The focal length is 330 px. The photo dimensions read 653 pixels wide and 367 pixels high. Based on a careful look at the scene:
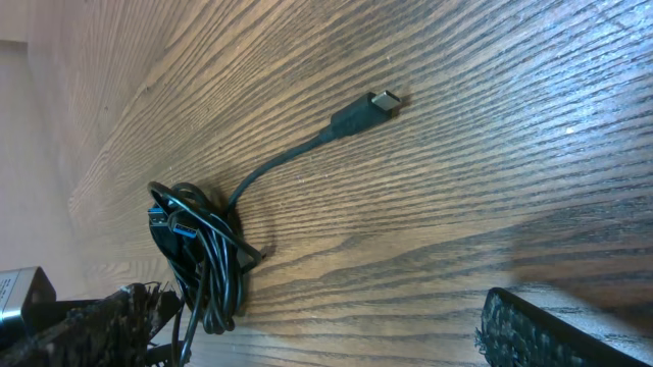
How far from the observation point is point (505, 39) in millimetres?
96

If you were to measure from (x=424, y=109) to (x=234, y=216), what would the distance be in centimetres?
15.5

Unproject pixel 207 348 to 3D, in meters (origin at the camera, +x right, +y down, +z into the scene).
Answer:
(-0.110, 0.158, 0.312)

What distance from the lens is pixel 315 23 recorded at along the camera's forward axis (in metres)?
0.14

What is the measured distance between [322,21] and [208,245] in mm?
155

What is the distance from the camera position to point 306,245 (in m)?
0.18

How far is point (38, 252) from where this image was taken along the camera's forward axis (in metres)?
0.75

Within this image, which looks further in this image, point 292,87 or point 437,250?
point 292,87

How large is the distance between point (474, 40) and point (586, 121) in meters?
0.04

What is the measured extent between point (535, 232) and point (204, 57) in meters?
0.21

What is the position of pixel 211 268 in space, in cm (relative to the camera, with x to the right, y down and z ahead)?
(-7.5, 5.8, 22.0)

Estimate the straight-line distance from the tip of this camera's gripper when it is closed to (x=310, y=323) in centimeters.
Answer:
10.6

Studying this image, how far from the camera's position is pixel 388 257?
0.14 meters

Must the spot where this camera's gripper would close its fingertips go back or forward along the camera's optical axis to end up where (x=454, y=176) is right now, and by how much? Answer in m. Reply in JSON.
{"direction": "forward", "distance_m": 0.019}

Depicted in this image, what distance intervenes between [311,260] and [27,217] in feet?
2.93

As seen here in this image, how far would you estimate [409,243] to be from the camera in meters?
0.13

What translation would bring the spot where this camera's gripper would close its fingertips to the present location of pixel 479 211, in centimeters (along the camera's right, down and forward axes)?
(5.2, -2.5, 1.6)

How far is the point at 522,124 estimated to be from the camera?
9.6cm

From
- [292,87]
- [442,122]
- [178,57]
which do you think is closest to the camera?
[442,122]

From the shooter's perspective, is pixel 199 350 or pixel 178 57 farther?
pixel 199 350

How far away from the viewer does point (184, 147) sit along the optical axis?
264 millimetres

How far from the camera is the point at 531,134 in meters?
0.10

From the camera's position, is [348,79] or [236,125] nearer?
[348,79]

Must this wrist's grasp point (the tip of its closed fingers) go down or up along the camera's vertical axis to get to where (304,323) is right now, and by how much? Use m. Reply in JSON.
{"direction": "down", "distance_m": 0.048}

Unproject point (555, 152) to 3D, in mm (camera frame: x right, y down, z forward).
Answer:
(65, -8, 92)

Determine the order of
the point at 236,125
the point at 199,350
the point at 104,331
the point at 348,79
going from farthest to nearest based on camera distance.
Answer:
the point at 199,350 > the point at 236,125 > the point at 348,79 > the point at 104,331

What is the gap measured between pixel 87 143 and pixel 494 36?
59.5 centimetres
